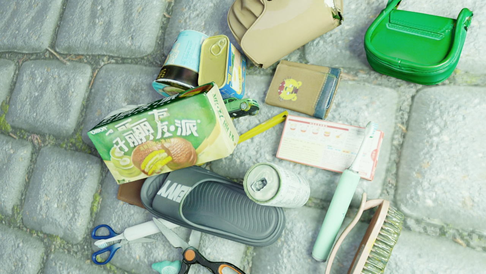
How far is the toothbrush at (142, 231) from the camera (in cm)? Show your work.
Edge pixels: (94, 244), (170, 222)
Physical size across the line of sight ≈ 15.5 cm
Size in pixels = sqrt((170 - 94)^2 + (244 - 222)^2) = 79 px
Focal length ≈ 350 px
Depth = focal length * physical size / size in pixels = 350 * 15.5 / 79 = 68.7 cm
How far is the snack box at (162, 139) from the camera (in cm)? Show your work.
Edge pixels: (99, 155), (229, 114)
Physical size across the line of sight ≈ 23.5 cm
Size in pixels = sqrt((229 - 99)^2 + (155 - 114)^2) = 136 px
Depth = focal length * physical size / size in pixels = 350 * 23.5 / 136 = 60.5 cm
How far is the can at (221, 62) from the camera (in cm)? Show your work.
Edge pixels: (223, 34), (223, 98)
Physical size across the line of sight ≈ 11.8 cm
Size in pixels = 98 - 34 = 64 px
Depth = focal length * physical size / size in pixels = 350 * 11.8 / 64 = 64.5 cm
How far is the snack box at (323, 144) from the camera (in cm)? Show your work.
Edge pixels: (281, 133), (378, 156)
Physical size across the line of sight ≈ 16.0 cm
Size in pixels = sqrt((378 - 281)^2 + (156 - 133)^2) = 100 px
Depth = focal length * physical size / size in pixels = 350 * 16.0 / 100 = 56.0 cm
